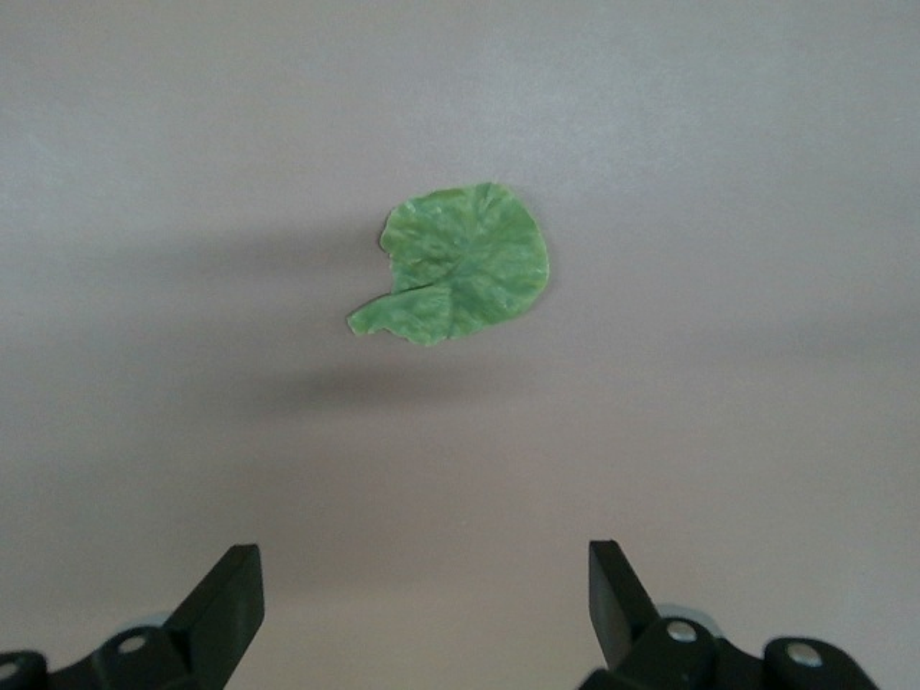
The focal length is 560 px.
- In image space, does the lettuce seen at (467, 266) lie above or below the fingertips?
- Above
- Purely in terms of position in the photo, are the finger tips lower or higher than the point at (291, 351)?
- Lower
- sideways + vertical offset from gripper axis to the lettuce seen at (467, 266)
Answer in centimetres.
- Right by 1.6 centimetres; up by 8.9 centimetres
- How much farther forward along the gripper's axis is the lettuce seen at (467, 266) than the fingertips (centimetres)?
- 24.0 centimetres
